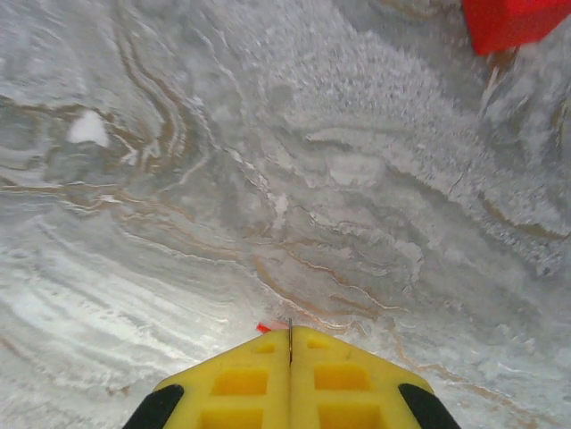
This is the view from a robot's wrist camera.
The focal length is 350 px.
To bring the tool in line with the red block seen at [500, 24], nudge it right.
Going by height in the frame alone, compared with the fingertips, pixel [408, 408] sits lower.
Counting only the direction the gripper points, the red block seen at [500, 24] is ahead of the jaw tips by 8 centimeters.
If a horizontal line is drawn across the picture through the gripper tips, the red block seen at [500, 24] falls above it.
